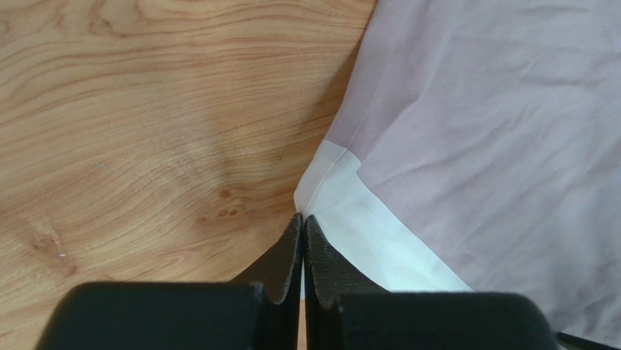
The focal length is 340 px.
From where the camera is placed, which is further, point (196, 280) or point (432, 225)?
point (432, 225)

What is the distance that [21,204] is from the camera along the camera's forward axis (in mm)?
159

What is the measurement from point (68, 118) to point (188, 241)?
81mm

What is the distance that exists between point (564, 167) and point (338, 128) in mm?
156

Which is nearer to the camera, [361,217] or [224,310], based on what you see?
[224,310]

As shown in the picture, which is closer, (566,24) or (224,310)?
(224,310)

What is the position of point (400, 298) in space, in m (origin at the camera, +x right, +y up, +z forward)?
(0.009, -0.012, 0.033)

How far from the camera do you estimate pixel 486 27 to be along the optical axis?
7.12 inches

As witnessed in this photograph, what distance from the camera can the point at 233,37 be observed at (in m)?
0.157

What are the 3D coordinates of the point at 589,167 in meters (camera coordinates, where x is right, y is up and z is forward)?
(0.181, 0.005, 0.222)

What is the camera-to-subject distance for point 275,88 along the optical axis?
16.7 cm

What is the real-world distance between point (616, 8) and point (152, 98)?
0.251 m

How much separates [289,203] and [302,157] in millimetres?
27

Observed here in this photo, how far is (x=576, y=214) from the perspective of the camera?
0.231m

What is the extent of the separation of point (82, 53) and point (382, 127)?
0.145 m

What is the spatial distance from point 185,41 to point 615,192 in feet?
0.930

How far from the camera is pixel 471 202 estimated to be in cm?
21.2

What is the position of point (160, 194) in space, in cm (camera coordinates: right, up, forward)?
(-7.6, -1.0, 17.1)

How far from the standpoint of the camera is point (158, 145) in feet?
0.538

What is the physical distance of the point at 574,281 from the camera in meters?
0.249

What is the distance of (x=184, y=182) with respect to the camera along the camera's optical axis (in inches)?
6.76

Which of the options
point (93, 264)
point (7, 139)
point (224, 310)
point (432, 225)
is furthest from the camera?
point (432, 225)

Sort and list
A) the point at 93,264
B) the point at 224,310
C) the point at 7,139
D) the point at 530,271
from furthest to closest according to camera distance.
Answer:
the point at 530,271 > the point at 93,264 > the point at 7,139 > the point at 224,310
